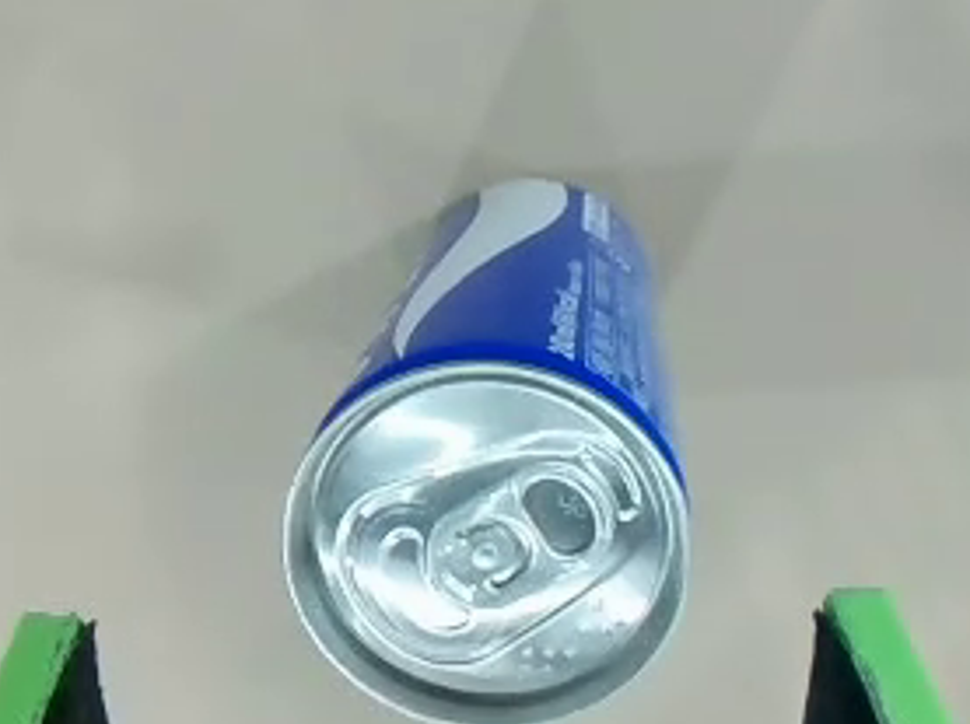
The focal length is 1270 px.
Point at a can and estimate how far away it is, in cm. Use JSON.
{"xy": [492, 470], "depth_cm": 15.3}
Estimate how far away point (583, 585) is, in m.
0.155
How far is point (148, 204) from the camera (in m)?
0.285
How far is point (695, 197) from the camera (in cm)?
27.3
